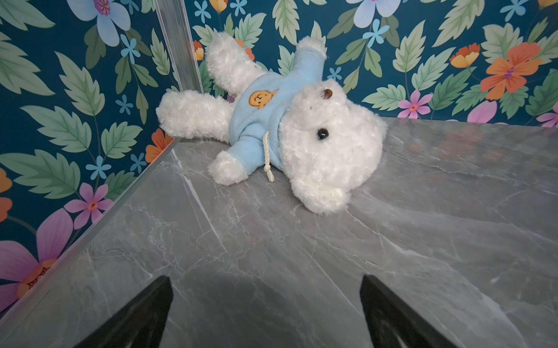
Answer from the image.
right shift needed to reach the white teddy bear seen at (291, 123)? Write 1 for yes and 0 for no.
1
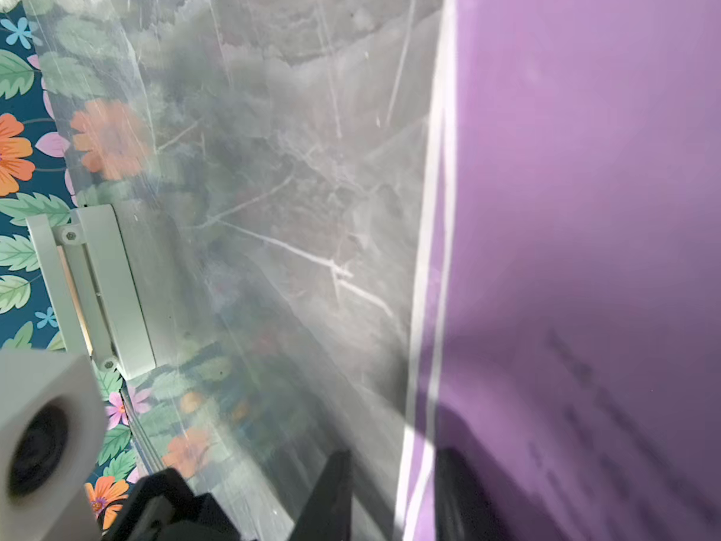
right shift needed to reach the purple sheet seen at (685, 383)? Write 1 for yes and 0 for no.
1
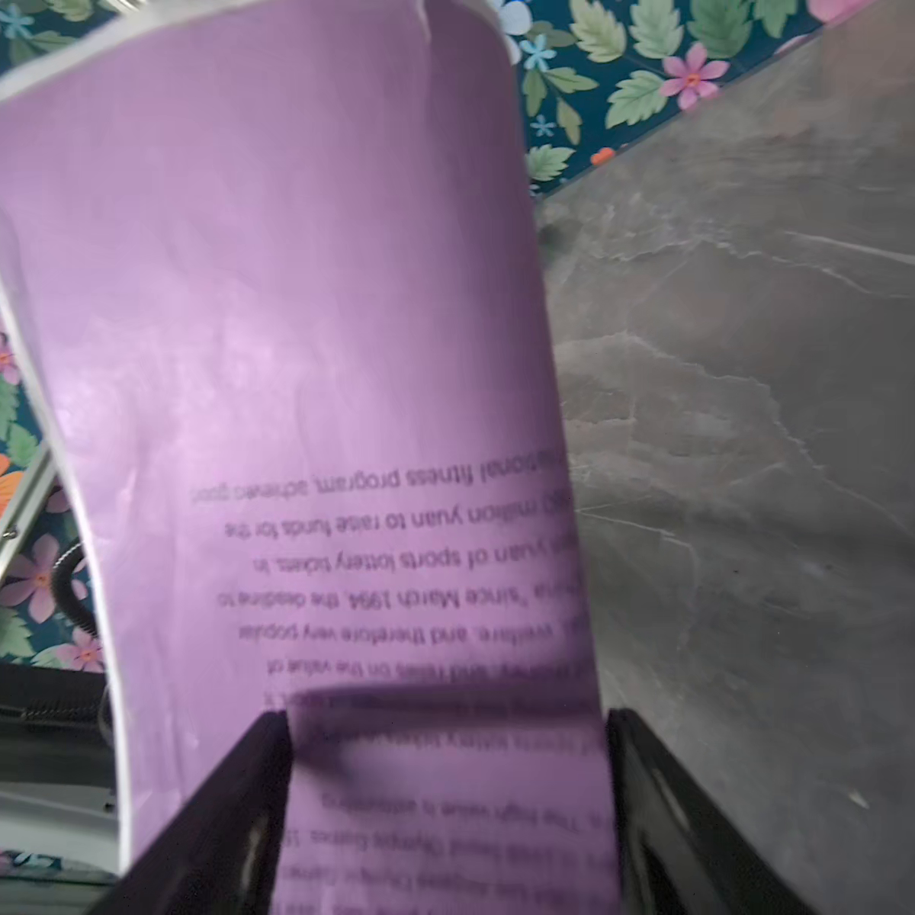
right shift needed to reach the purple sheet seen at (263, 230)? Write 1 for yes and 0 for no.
0
